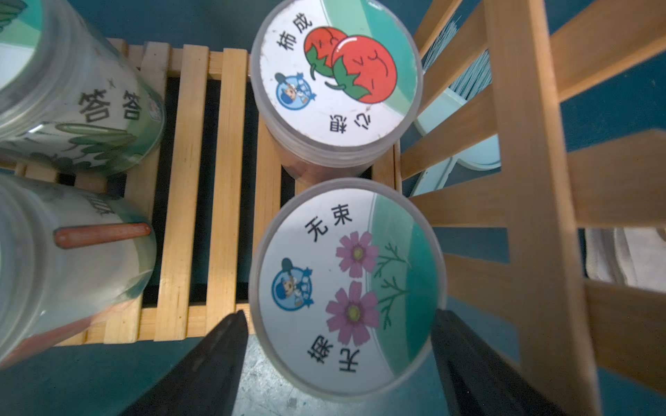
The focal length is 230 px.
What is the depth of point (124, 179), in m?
0.18
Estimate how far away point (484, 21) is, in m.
0.10
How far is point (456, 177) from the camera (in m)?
0.23
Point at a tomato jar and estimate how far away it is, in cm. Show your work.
Location: (336, 70)
Opposite edges: (255, 101), (421, 67)
Size in the image = sqrt((421 - 255)^2 + (101 - 67)^2) = 169 px
Real size: about 8.2 cm
Depth = focal length * real size / size in the image = 230 * 8.2 / 169 = 11.2 cm
